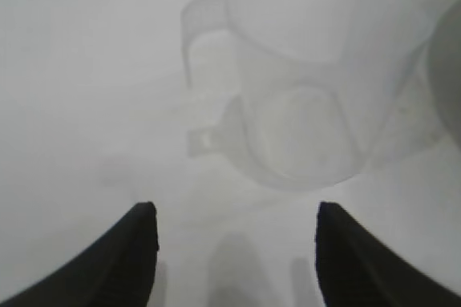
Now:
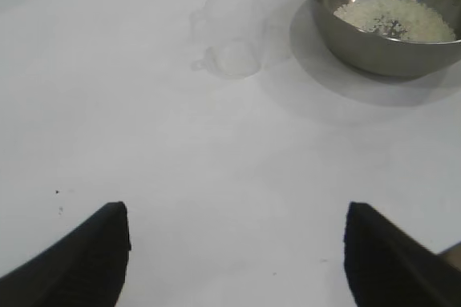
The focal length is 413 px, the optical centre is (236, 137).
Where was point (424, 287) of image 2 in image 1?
on the gripper
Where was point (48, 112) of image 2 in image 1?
out of view
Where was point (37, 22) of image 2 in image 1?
out of view
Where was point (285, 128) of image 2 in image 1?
out of view
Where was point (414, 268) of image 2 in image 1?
on the gripper
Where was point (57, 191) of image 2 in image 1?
out of view
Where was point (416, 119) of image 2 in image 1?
out of view
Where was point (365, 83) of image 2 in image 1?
out of view
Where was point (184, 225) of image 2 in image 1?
out of view
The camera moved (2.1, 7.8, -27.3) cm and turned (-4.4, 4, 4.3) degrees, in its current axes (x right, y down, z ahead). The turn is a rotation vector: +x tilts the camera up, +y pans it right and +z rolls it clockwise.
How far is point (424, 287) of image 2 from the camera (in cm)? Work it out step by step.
Same point in image 1: it moves with the camera, so can't triangulate
Estimated depth ≈ 7.8 cm
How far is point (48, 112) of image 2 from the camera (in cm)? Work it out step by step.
Same point in image 1: out of view, so can't triangulate
Estimated depth ≈ 44.5 cm
